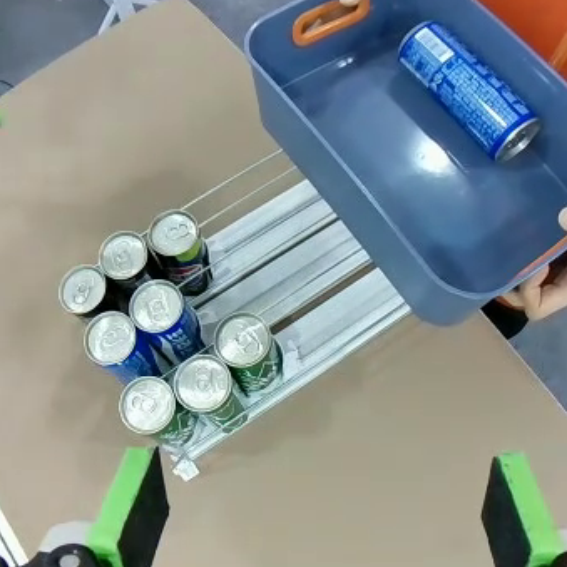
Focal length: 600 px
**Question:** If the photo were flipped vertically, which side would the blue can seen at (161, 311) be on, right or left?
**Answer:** left

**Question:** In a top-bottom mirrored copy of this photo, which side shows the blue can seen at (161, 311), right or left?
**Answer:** left

